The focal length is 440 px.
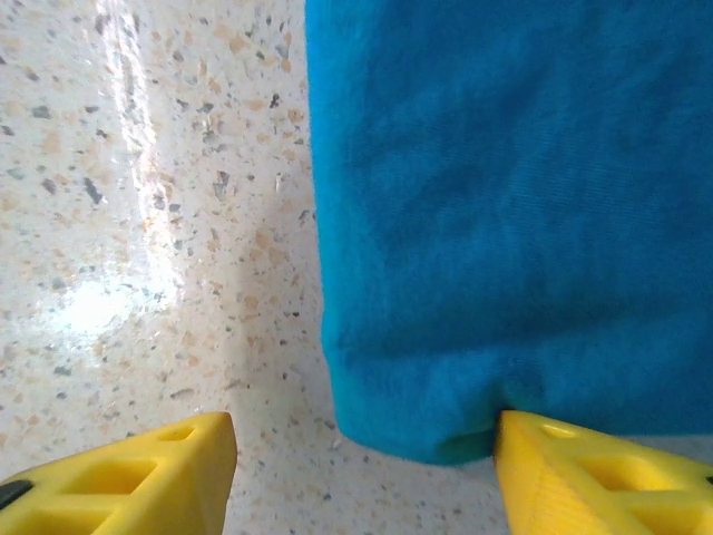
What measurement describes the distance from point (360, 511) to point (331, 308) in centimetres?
7.5

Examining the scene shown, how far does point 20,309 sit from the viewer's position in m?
0.103

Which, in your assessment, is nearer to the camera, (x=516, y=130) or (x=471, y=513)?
(x=516, y=130)

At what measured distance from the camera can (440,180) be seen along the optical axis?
0.084 m

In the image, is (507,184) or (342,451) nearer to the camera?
(507,184)

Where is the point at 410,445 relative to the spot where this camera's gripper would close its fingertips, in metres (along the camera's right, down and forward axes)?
(0.010, 0.004, 0.004)

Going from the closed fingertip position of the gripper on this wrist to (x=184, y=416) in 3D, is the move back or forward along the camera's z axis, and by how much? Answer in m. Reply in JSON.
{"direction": "forward", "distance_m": 0.023}

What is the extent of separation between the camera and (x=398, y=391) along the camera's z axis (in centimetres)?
9.4

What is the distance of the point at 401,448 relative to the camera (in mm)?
99

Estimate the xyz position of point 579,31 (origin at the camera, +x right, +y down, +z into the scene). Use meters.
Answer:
(0.042, -0.045, 0.081)

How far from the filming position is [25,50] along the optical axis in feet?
0.281

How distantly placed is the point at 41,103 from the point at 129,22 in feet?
0.082

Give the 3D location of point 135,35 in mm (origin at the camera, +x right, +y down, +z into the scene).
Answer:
(-44, -47, 86)

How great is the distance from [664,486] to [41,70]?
0.132 m

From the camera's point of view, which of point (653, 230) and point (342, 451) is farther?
point (342, 451)

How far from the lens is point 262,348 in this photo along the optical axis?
0.361ft

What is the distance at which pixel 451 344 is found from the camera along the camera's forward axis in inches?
3.58

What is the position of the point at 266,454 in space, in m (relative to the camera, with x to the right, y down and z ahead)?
(-0.025, 0.051, 0.121)

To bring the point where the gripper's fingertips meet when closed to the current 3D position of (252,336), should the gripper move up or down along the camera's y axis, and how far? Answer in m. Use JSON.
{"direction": "up", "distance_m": 0.019}

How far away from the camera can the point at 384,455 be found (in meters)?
0.123

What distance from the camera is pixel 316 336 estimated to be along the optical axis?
0.360ft

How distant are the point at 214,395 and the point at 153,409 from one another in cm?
1.7

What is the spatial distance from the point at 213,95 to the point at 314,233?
36mm

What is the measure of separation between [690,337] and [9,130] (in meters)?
0.149

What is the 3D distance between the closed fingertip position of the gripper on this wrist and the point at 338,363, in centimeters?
1.6
